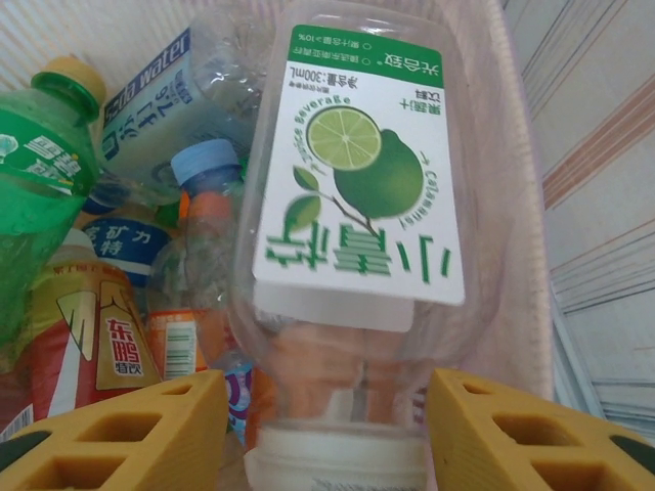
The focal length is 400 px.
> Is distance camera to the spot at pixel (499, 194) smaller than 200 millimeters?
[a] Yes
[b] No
a
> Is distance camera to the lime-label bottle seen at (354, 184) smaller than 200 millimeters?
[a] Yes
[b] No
a
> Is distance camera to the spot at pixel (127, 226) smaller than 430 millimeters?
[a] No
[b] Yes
b
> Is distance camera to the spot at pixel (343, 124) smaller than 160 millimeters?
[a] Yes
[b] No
a
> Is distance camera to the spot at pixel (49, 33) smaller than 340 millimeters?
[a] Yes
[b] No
a
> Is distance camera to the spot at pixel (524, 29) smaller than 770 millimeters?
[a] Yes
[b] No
a
